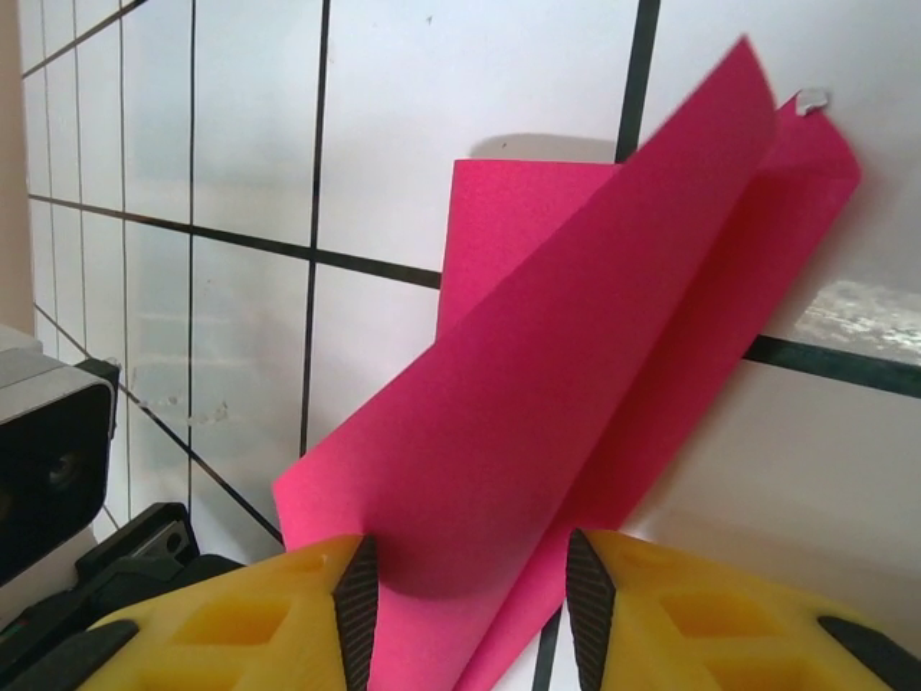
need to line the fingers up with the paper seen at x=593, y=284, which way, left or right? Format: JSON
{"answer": "right"}
